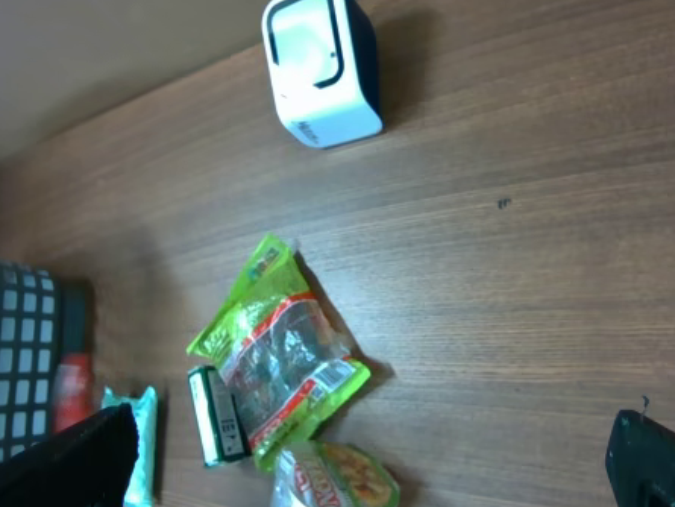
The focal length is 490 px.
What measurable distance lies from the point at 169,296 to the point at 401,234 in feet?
1.007

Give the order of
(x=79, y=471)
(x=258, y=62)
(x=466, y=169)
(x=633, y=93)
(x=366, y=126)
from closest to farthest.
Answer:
(x=79, y=471)
(x=633, y=93)
(x=466, y=169)
(x=366, y=126)
(x=258, y=62)

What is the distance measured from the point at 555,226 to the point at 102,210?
600mm

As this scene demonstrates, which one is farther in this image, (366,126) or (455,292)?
(366,126)

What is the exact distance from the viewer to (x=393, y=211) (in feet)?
1.432

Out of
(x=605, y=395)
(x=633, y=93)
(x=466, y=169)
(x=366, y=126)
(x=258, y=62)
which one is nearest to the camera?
(x=605, y=395)

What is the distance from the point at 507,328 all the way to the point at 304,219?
0.744 ft

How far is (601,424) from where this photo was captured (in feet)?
1.036

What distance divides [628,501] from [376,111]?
39.9cm

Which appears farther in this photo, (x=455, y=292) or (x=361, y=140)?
(x=361, y=140)

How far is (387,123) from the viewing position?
45.6 cm

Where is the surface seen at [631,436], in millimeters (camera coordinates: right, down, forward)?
(52, 32, 83)

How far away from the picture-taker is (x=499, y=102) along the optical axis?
1.302 ft

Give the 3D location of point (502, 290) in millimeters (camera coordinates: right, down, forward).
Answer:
(127, 28, 369)

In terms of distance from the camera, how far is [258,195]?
537mm

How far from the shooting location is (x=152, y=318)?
1.968 ft

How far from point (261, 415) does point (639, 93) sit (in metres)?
0.396

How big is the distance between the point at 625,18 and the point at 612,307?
216 millimetres

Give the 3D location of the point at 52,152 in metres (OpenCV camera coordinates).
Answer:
(-0.455, -0.162, 0.816)

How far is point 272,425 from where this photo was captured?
0.429 metres

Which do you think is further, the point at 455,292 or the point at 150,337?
the point at 150,337

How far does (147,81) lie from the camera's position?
2.211 ft

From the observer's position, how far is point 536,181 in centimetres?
36.9
